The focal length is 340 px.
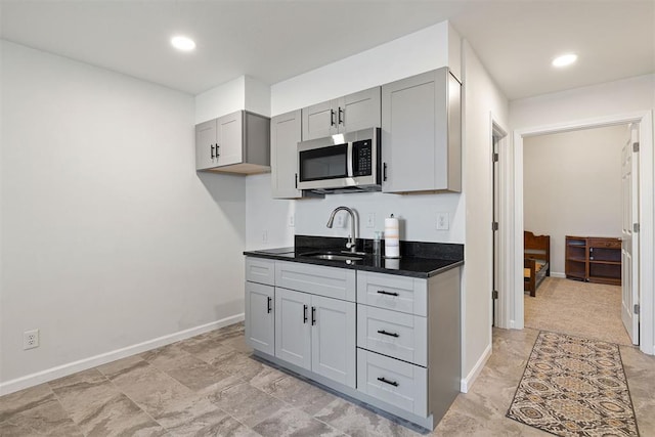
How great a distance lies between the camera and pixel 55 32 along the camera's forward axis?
224cm

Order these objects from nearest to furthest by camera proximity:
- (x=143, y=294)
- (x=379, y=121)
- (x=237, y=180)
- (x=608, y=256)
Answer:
(x=379, y=121)
(x=143, y=294)
(x=237, y=180)
(x=608, y=256)

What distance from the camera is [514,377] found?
2445 mm

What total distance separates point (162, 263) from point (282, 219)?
1190 millimetres

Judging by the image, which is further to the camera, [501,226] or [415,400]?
[501,226]

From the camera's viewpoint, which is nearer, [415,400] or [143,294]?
[415,400]

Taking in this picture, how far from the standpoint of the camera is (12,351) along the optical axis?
2342 mm

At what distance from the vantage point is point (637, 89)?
2.89 m

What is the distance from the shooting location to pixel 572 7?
1.97 metres

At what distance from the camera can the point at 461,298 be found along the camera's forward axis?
7.41 feet

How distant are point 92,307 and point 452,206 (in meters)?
2.87

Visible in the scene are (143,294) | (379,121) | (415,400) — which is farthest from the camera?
(143,294)

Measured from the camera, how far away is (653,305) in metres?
2.80

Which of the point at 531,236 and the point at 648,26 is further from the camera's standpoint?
the point at 531,236

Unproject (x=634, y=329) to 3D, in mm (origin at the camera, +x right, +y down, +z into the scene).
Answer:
(2702, 974, 3016)

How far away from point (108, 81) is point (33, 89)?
0.53m

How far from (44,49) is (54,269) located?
62.8 inches

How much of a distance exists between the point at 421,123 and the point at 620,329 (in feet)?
10.4

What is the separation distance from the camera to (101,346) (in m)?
2.77

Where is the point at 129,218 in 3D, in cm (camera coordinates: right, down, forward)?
(-170, 0, 294)

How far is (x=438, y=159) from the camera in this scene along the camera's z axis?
2084mm

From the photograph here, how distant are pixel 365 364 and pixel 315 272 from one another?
648 mm

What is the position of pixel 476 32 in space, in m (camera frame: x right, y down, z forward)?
(0.97, -1.22, 2.23)
